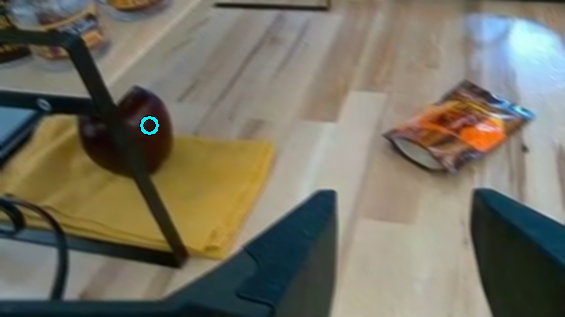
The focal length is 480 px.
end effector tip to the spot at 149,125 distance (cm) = 31.4
